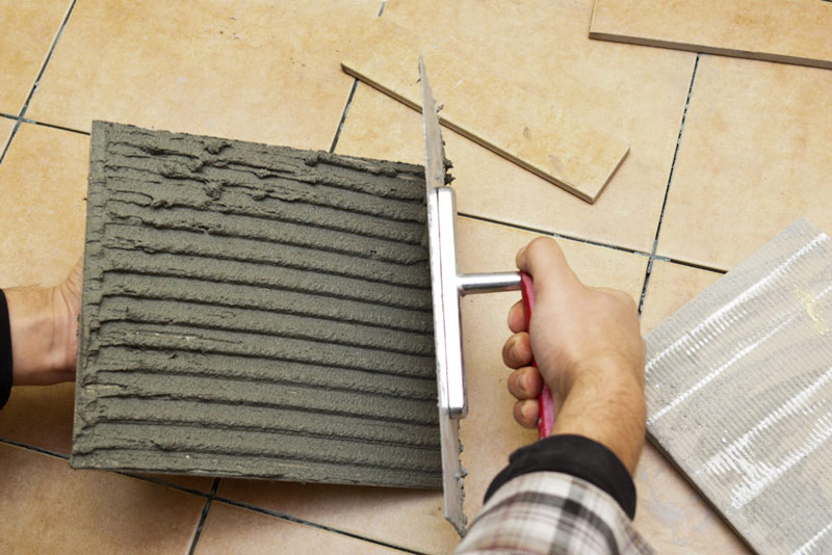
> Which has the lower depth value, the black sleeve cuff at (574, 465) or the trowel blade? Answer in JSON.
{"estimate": "black sleeve cuff"}
